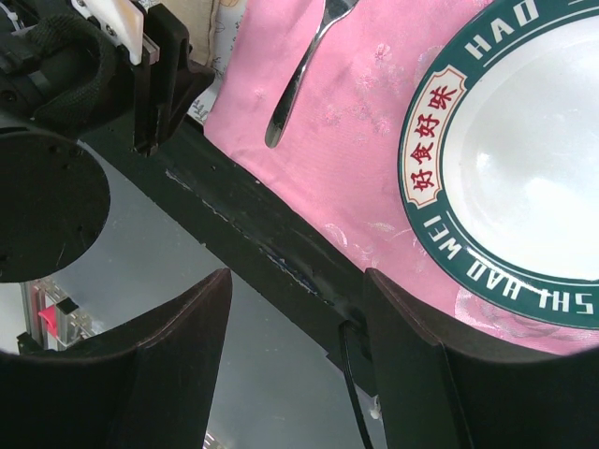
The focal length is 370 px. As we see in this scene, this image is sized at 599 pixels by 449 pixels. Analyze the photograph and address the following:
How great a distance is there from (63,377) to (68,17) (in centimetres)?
20.3

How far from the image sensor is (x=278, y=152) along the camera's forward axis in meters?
0.30

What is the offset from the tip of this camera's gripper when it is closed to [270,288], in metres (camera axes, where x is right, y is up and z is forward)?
(-0.029, -0.044, 0.240)

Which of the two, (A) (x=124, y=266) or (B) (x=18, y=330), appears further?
(B) (x=18, y=330)

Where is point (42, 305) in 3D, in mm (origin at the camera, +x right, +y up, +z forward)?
(-543, -162, 768)

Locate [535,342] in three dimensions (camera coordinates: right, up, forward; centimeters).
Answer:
(17.3, -8.3, 26.6)

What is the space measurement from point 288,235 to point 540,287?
0.668 feet

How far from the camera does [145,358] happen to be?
0.07m

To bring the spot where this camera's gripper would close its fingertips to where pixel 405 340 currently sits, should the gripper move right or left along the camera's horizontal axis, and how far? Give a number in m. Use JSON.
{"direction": "right", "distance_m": 0.027}

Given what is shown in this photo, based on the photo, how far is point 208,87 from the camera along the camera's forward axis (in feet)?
1.04

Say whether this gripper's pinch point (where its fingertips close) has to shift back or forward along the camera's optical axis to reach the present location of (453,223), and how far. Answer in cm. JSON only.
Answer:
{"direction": "forward", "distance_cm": 9.9}

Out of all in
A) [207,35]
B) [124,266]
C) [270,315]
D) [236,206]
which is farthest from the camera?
[124,266]

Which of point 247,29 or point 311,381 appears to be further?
point 311,381

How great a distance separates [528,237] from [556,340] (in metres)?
0.09

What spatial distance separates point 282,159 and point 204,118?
0.293ft

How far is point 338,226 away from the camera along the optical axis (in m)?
0.30

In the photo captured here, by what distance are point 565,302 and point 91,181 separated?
0.27 m

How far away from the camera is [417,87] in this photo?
21.2cm

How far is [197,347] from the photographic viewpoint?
0.335 ft

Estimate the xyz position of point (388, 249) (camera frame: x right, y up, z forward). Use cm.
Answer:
(7.0, -1.6, 28.8)

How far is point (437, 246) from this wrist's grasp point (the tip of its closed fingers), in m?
0.14

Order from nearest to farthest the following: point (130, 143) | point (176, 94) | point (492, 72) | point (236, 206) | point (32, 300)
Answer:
point (492, 72)
point (130, 143)
point (176, 94)
point (236, 206)
point (32, 300)

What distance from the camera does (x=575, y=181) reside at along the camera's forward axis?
209 millimetres

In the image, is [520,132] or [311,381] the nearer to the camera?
[520,132]

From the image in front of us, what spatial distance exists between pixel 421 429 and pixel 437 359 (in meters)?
0.02

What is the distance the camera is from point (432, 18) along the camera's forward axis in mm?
210

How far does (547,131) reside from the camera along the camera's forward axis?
0.21m
